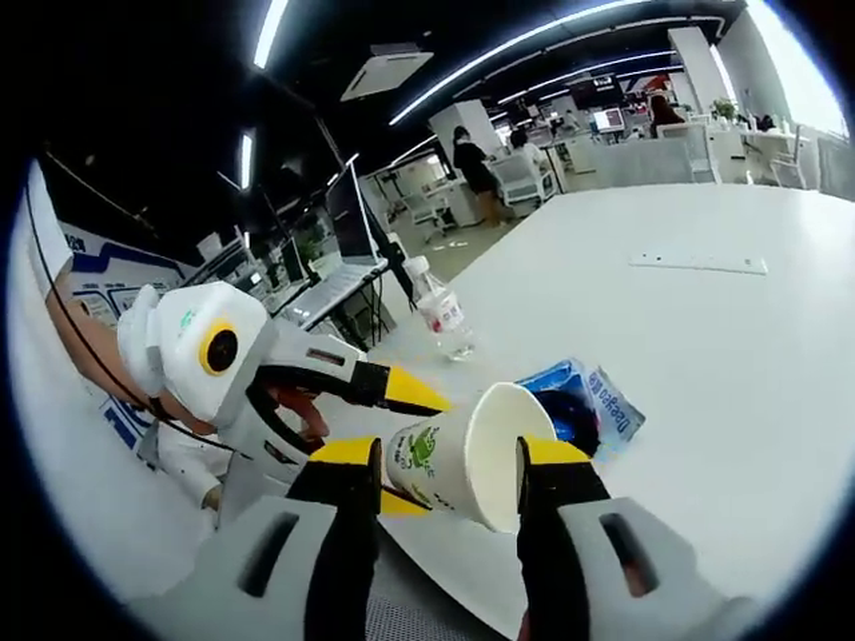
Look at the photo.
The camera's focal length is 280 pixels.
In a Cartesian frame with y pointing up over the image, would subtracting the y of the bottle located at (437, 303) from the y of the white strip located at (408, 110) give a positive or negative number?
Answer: Positive.
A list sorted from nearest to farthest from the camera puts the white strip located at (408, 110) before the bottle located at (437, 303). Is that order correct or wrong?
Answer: Wrong.
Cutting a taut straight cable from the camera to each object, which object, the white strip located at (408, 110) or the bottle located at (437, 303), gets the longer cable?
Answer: The white strip.
